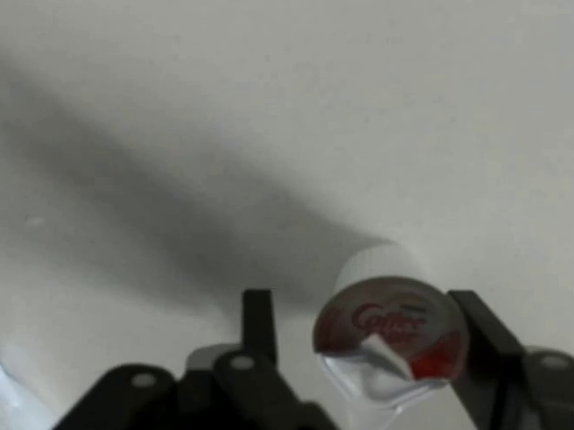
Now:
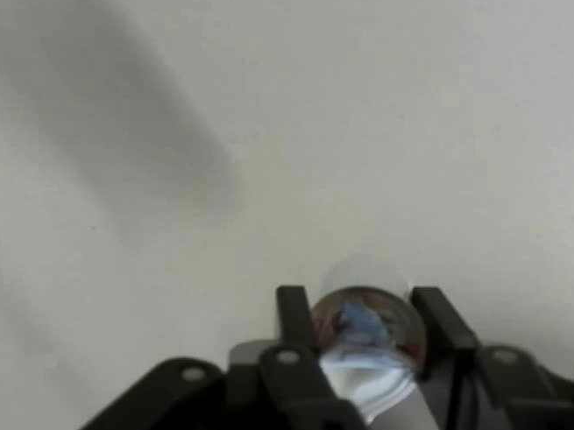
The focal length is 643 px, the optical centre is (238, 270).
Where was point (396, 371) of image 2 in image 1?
moved
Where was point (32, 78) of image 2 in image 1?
[150, 299]
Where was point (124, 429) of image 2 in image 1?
on the gripper
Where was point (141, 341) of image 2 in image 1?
out of view
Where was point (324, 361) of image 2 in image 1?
moved
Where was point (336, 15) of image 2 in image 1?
[516, 144]
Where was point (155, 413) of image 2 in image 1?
on the gripper
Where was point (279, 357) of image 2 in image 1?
on the gripper
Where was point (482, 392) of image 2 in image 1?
on the gripper
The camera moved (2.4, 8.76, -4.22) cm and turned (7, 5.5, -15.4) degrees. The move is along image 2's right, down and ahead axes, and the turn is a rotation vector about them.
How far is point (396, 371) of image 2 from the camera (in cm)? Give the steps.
Match in image 1: it moved, so can't triangulate
Depth by eye ≈ 15.8 cm
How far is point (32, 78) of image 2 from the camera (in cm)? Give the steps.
Match in image 1: (150, 299)
Lens distortion: small
With the camera's turn undone = (150, 299) rotated by (-7, -5.5, 15.4) degrees = (70, 345)
Shift in y = 345 - 78 = 267 px
Pixels from centre = 345 - 270 = 75 px
Depth = (focal length · move down - pixels from centre · move ahead) / shift = (643 · 8.76 - 75 · (-4.22)) / 267 = (5632.68 - (-316.5)) / 267 = 5949.18 / 267 = 22.3 cm
